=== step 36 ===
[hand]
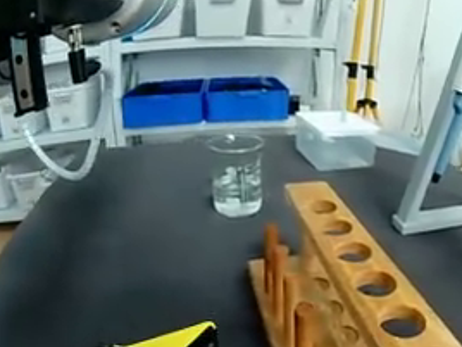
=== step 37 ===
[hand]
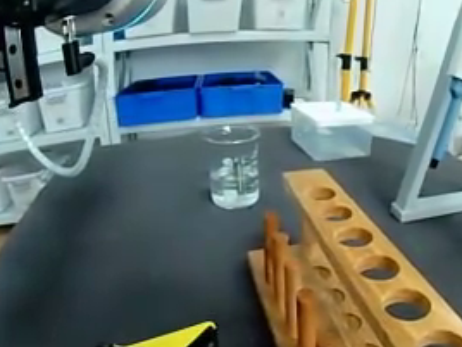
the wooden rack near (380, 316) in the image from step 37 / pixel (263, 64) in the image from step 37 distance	231 centimeters.
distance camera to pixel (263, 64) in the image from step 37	231 centimeters.
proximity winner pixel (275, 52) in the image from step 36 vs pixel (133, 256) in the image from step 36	Pixel (133, 256) in the image from step 36.
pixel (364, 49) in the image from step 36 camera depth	212 centimeters.
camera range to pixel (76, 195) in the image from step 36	52 centimeters.
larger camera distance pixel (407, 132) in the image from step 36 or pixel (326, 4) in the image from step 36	Pixel (407, 132) in the image from step 36.
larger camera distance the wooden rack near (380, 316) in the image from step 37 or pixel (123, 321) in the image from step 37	Pixel (123, 321) in the image from step 37.
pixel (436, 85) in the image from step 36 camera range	239 centimeters.
